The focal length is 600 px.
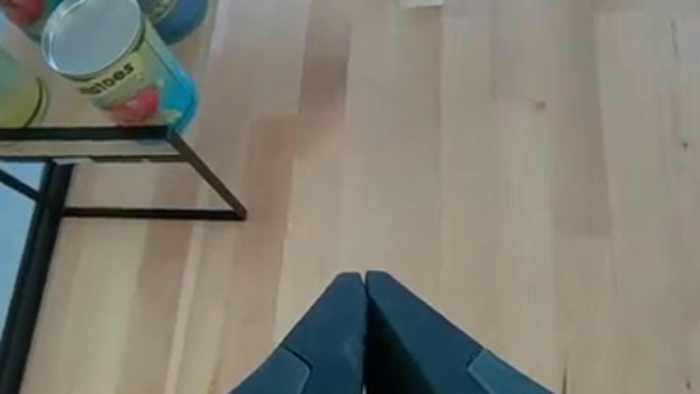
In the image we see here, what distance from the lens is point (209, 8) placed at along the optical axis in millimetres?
480

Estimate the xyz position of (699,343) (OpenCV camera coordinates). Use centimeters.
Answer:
(26.6, 11.2, 47.6)

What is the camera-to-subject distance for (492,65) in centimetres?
58.7

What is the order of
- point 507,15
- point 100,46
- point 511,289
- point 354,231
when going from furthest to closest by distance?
1. point 507,15
2. point 354,231
3. point 511,289
4. point 100,46

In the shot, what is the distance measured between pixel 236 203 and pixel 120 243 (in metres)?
0.136

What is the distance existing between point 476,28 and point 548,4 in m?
0.073

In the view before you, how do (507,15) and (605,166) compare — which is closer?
(605,166)

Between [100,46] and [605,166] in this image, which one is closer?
[100,46]

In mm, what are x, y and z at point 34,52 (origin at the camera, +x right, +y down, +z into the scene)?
(-270, -123, 486)

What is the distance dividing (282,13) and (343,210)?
0.791 ft

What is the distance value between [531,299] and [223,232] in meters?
0.281

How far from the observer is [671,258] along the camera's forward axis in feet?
1.642

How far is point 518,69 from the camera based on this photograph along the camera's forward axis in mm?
581

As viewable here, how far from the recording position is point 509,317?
502 mm

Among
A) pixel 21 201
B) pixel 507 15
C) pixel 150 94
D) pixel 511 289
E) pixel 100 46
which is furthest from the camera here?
pixel 21 201

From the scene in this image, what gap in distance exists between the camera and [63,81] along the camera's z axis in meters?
0.471

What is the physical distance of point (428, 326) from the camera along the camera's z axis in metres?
0.081

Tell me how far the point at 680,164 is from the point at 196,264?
43.7 cm

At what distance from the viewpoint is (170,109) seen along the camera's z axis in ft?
1.348

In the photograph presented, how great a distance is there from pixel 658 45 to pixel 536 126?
0.137 meters

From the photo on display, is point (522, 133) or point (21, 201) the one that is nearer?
point (522, 133)

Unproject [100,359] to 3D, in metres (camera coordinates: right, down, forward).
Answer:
(-0.233, 0.152, 0.538)

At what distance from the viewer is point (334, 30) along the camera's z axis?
2.062ft
